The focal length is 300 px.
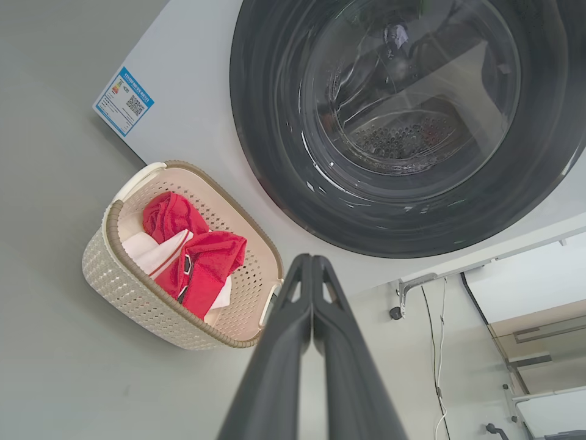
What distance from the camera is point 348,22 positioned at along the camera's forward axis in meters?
0.392

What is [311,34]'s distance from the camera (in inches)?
15.55

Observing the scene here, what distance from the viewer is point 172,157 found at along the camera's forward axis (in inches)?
21.26

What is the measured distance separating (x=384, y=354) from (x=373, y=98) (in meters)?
0.952

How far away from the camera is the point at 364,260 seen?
1.844 ft

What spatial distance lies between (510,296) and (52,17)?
3.950 metres

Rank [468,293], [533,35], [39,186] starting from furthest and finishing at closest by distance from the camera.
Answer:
[468,293] → [39,186] → [533,35]

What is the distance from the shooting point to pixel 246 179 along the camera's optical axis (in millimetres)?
529

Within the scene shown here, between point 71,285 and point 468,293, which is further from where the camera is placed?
point 468,293

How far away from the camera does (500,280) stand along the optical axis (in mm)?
2979

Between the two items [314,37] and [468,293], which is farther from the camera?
[468,293]

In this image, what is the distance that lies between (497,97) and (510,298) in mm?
3561

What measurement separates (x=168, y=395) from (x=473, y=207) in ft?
1.769

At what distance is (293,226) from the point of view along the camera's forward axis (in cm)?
56.0

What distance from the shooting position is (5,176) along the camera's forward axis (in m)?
0.411

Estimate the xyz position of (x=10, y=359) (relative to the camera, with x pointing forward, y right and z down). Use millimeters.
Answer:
(336, -318, 156)

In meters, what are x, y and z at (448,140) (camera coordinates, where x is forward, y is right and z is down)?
(0.438, 0.237, -0.121)

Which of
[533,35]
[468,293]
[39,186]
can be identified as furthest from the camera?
[468,293]

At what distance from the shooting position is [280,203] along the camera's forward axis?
491mm

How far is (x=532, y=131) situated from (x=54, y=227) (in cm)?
66.1

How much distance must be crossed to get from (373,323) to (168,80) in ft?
3.282

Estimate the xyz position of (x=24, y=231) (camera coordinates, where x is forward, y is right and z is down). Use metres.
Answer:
(0.402, -0.350, 0.015)

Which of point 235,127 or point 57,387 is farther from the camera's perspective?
point 235,127
